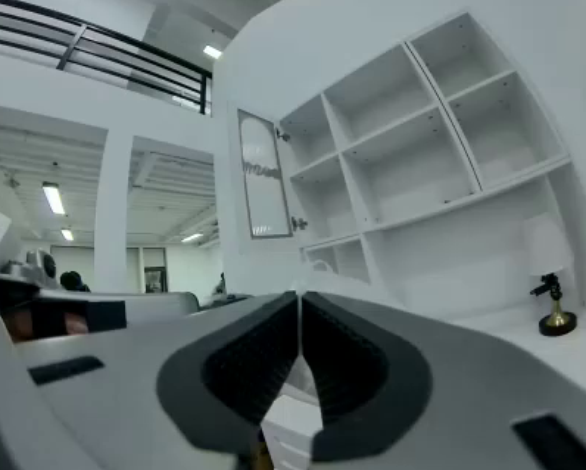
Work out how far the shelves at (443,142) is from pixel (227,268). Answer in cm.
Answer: 173.8 cm
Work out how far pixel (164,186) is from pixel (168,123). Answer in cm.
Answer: 142.8 cm
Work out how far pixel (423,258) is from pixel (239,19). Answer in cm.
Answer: 446.2 cm
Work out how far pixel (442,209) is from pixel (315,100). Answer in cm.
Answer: 73.0 cm
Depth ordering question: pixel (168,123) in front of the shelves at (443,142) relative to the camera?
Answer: no
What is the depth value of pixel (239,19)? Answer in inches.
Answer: 106.3 in
